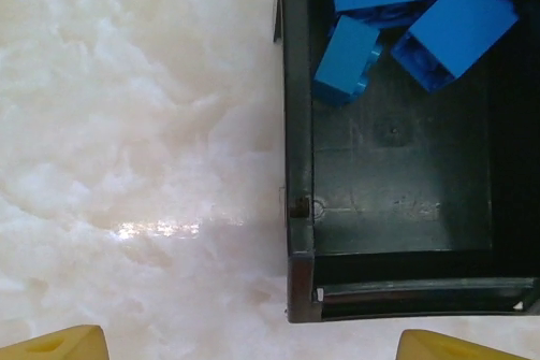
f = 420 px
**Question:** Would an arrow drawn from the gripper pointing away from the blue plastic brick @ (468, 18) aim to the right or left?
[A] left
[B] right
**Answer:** [A] left

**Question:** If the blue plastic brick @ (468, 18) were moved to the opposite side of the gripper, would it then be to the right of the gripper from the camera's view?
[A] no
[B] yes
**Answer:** [A] no

